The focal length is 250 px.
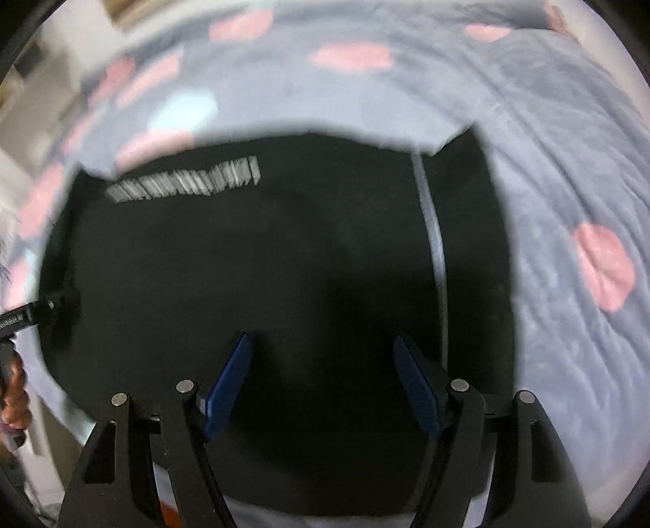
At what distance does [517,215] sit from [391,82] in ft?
0.905

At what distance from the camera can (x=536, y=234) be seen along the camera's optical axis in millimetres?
228

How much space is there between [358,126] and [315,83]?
0.136 meters

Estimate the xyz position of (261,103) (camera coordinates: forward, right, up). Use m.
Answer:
(0.297, -0.091, 0.241)

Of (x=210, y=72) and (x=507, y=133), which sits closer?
(x=507, y=133)

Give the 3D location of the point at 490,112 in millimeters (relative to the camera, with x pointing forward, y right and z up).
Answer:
(291, 285, 269)

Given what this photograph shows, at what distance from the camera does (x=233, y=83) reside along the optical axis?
1.092 ft

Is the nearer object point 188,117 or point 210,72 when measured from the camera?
point 188,117

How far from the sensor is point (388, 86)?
11.88 inches

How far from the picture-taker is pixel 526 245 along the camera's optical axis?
22.5cm

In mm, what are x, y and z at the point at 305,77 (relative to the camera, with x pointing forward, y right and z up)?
(317, -29, 311)

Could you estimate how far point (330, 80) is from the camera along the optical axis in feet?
1.016

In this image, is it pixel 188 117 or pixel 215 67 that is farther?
pixel 215 67

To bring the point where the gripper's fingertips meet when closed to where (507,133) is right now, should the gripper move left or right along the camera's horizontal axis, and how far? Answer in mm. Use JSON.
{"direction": "right", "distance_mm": 294}

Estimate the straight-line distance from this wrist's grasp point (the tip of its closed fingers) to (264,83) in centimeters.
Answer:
40.8

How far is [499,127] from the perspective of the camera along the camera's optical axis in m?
0.281

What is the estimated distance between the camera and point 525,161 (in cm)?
25.8

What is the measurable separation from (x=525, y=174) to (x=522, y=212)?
0.248ft

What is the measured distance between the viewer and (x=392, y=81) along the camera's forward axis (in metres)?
0.308

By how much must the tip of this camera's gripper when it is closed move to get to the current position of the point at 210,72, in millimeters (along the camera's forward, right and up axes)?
(243, -247, 462)

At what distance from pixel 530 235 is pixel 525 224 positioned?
0.049ft

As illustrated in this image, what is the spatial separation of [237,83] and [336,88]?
0.187 metres

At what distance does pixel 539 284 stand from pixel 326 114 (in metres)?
0.333

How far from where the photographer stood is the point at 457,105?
11.55 inches
